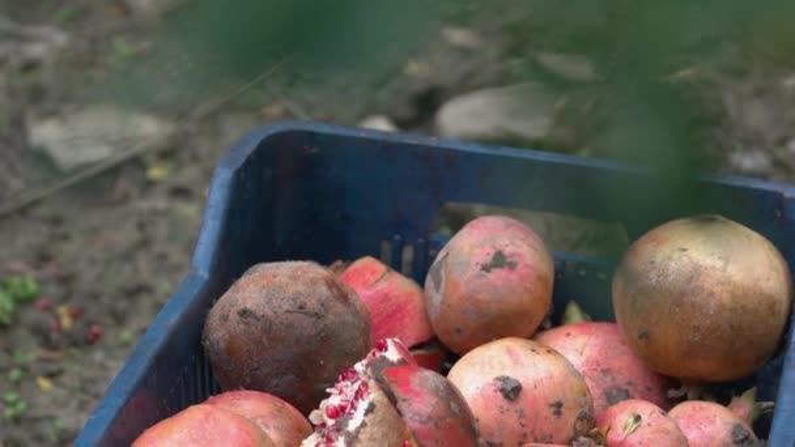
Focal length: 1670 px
In reality, the bruised pomegranate at pixel (702,298) is 0.095 m wide.
